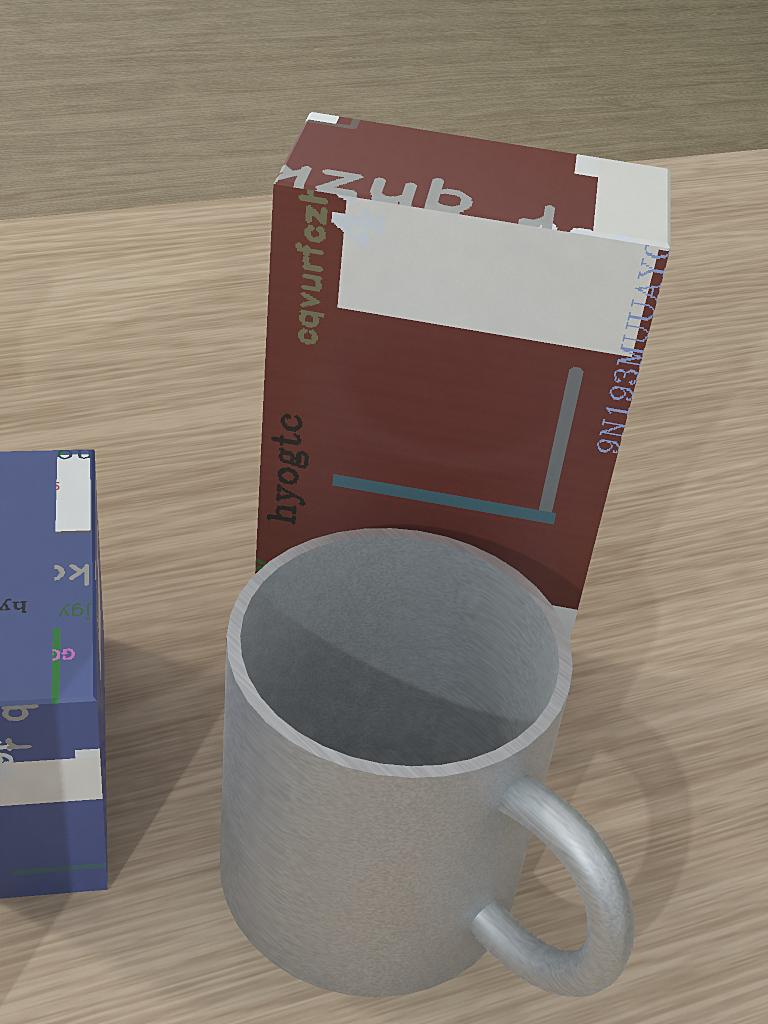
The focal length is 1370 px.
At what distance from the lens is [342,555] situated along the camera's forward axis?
33.6cm

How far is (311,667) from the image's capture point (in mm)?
358

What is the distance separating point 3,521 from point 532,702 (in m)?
0.139

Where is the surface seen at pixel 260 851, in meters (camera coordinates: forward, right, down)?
(0.314, -0.028, 0.078)

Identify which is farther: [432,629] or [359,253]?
[432,629]

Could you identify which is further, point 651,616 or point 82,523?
point 651,616

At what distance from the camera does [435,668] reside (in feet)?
1.186

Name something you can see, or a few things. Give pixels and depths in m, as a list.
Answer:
- mug (400, 837): 0.291 m

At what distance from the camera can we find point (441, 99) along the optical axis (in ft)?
8.141

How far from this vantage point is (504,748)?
287 millimetres

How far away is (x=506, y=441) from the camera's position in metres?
0.335

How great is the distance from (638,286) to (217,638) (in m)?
0.181

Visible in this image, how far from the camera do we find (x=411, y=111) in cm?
242.8

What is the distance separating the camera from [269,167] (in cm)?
220.7

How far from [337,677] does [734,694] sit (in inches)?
5.24

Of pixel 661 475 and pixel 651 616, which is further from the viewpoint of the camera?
pixel 661 475

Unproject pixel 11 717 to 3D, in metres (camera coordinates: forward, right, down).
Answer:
(0.300, -0.082, 0.045)

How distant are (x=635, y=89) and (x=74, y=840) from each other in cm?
250.1
